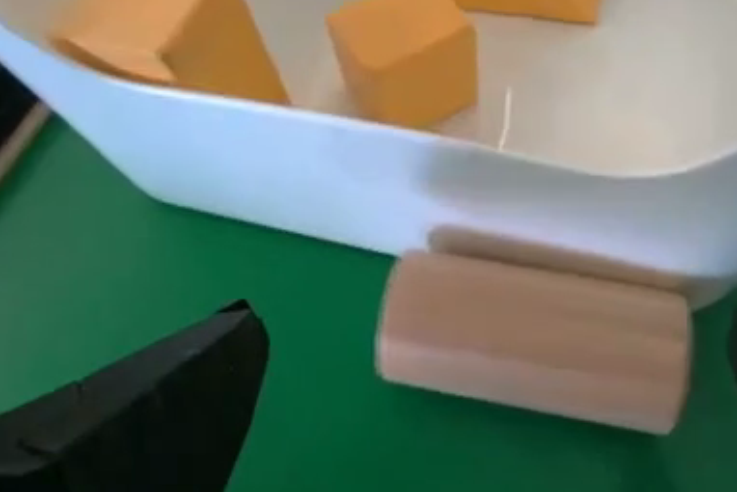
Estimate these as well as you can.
If the arm was aimed at the orange block @ (155, 24) but stopped at the yellow cube @ (398, 31), on which side of its target did it miss, right or left?
right
Which direction word would guide someone correctly about where the orange block @ (155, 24) is relative to the yellow cube @ (398, 31), right or left?
left
